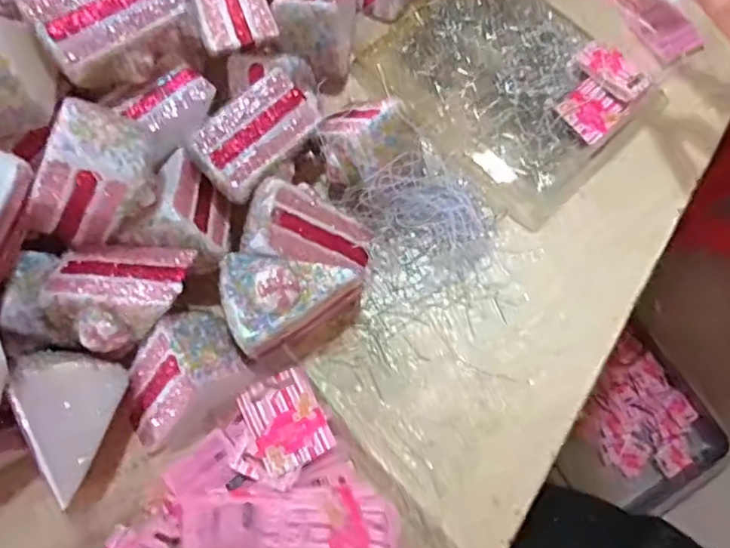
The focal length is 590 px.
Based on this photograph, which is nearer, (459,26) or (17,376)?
(17,376)

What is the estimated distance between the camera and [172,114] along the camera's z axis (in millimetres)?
413

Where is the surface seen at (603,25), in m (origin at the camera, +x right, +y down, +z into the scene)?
(0.206, -0.214, 0.492)

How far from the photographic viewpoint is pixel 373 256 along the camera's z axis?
1.407 feet

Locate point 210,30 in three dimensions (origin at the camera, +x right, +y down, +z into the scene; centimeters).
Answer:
(-10.4, -16.5, 40.8)

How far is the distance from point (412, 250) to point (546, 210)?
0.355 feet

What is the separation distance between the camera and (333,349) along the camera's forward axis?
409 millimetres

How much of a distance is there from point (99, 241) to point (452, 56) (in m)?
0.305

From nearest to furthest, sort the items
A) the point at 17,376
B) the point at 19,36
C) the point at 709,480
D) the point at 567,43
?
the point at 17,376 < the point at 19,36 < the point at 567,43 < the point at 709,480

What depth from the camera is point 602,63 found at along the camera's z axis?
1.495ft

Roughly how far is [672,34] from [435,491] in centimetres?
41.1

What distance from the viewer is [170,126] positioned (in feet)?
1.364

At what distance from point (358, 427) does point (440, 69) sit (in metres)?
0.293

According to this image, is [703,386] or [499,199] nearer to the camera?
[499,199]

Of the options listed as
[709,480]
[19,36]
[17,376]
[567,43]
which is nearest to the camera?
[17,376]

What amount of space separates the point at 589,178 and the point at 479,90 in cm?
11.2

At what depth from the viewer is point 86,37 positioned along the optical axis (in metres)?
0.383

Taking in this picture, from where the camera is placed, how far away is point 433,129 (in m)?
0.467

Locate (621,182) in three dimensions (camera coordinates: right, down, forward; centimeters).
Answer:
(19.8, -7.1, 44.0)

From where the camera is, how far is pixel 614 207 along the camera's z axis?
0.435m

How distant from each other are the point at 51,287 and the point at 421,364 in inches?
9.33

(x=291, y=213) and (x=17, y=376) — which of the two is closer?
(x=17, y=376)

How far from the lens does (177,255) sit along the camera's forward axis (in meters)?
0.379
